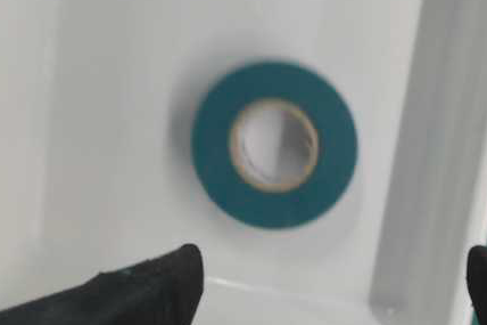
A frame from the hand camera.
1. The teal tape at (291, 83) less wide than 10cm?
Yes.
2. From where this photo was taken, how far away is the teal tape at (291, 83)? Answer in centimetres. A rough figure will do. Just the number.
30
